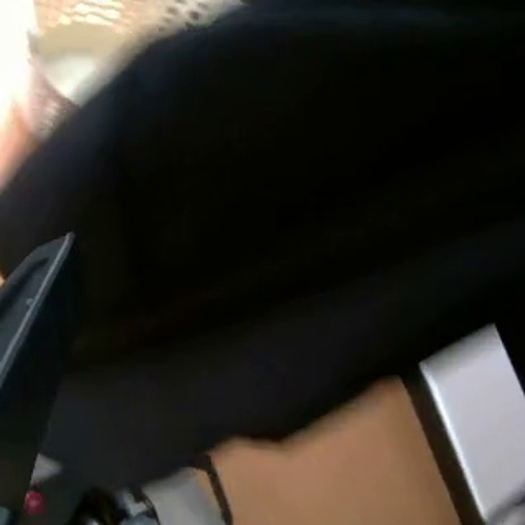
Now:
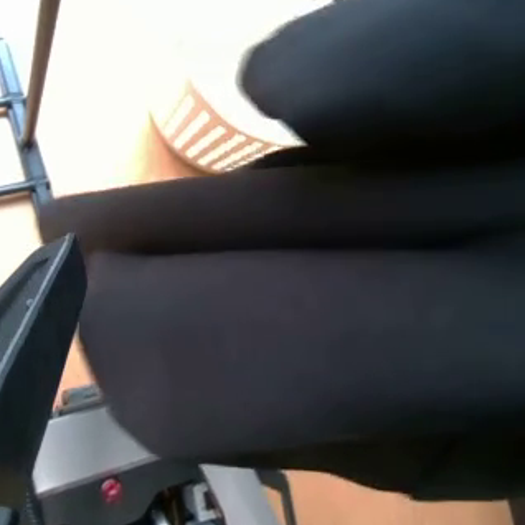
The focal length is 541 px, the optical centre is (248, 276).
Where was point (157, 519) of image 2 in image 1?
[88, 524]
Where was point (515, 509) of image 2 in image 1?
[434, 448]
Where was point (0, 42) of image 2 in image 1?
out of view
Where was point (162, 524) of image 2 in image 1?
out of view
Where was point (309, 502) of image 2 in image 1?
[241, 479]
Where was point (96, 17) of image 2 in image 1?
out of view
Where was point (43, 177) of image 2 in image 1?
out of view
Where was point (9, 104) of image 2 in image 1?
out of view
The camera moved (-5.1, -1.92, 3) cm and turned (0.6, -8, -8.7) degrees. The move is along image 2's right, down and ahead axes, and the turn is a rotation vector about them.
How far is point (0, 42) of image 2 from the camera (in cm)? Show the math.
Same point in image 1: out of view, so can't triangulate
Estimated depth ≈ 98.0 cm
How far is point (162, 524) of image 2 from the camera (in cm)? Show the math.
Same point in image 1: out of view, so can't triangulate
Estimated depth ≈ 88.5 cm
